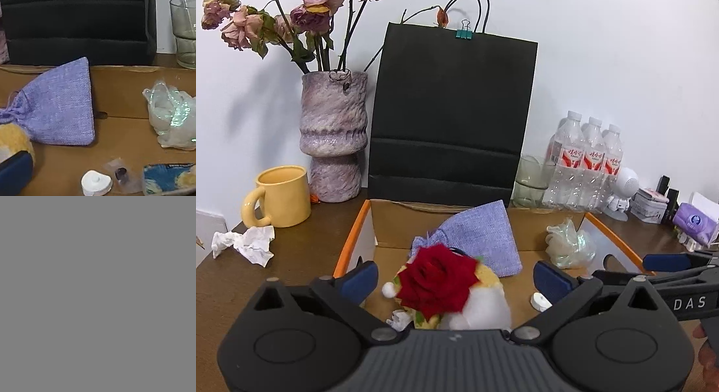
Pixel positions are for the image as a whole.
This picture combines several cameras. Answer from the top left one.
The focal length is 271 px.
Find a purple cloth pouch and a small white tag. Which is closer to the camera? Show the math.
Purple cloth pouch: pixel (56, 106), depth ≈ 29.7 cm
Small white tag: pixel (96, 183), depth ≈ 24.1 cm
Comparison: 24.1 < 29.7
Answer: small white tag
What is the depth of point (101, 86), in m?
0.32
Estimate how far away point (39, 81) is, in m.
0.32
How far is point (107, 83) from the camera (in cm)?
31.9
